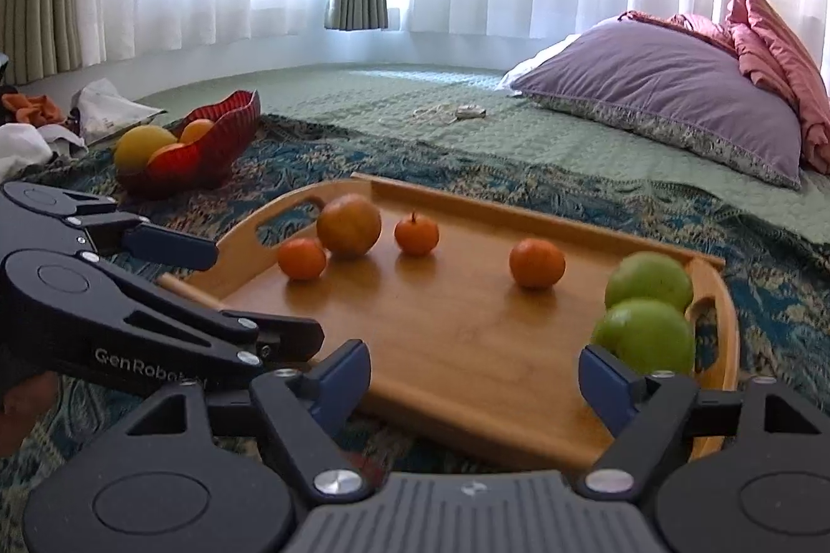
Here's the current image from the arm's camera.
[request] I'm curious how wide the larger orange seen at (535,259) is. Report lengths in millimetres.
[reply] 39
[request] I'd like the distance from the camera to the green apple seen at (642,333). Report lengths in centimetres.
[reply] 21.8
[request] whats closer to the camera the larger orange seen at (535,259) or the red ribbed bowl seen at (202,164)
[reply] larger orange
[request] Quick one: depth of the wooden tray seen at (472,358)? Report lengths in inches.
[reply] 10.5
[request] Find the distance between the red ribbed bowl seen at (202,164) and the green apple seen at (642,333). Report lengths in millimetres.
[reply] 464
